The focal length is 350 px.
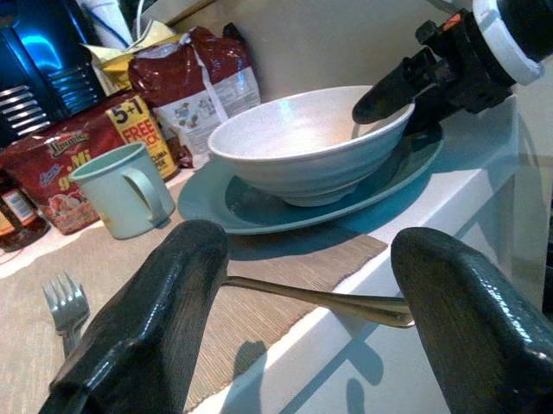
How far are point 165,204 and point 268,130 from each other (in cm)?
13.9

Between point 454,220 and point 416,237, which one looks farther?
point 454,220

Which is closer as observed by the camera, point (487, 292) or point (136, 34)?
point (487, 292)

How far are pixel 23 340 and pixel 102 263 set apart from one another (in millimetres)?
88

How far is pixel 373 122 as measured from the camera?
280 millimetres

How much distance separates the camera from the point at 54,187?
422mm

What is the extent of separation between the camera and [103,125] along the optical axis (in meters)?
0.438

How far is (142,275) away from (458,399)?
0.229ft

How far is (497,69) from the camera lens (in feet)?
0.687

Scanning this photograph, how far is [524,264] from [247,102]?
1.348ft

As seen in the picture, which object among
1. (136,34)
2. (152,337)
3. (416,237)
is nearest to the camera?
(152,337)

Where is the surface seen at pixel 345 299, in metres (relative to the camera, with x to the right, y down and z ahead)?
(0.038, 0.052, 0.200)

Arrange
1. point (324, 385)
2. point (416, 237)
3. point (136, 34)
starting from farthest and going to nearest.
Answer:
1. point (136, 34)
2. point (324, 385)
3. point (416, 237)

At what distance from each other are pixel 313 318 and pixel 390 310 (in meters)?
0.042

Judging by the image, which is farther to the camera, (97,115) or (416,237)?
(97,115)

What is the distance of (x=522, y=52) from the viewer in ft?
0.656

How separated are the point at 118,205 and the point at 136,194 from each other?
0.022 m

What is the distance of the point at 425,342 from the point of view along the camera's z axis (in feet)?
0.291

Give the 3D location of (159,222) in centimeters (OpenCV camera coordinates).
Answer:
(-12.4, 1.6, 36.9)

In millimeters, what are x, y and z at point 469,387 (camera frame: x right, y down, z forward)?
(37, 35, 69)

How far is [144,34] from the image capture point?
624mm

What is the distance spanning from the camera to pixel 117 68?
20.60 inches

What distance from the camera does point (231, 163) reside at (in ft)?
0.801
